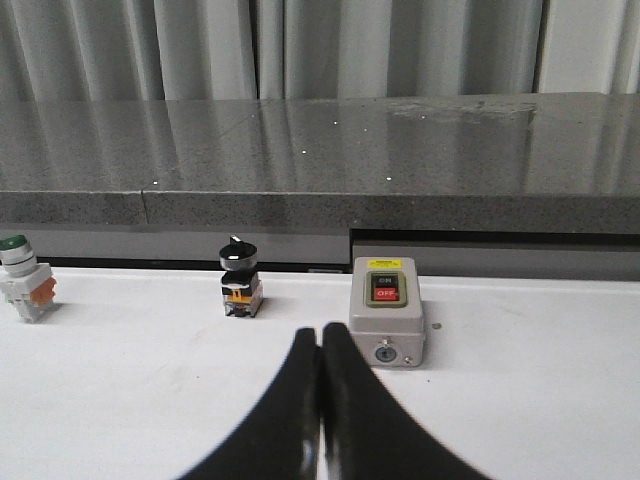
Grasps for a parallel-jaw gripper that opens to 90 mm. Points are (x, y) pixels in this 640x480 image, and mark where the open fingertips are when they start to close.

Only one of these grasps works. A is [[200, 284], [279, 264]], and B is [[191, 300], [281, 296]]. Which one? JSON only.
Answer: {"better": "A", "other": "misses"}

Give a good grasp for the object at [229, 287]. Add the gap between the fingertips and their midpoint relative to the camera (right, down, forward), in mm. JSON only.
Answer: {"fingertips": [[210, 274], [269, 272]], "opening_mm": 56, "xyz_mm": [-73, 43, 467]}

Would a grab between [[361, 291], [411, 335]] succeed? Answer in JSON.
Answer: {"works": false, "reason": "too_narrow"}

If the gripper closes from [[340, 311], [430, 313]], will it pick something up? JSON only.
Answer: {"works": true}

